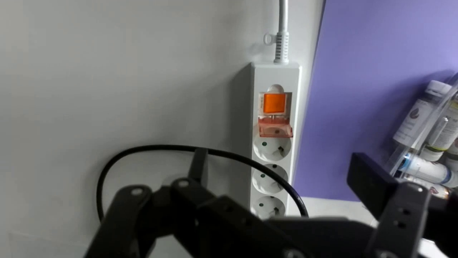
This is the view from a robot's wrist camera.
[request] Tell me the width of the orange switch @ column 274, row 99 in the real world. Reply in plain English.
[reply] A gripper closing on the orange switch @ column 274, row 99 needs an opening of about 2.2 centimetres.
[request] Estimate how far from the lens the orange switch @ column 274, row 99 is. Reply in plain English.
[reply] In this image, the depth of the orange switch @ column 274, row 99 is roughly 26.7 centimetres.
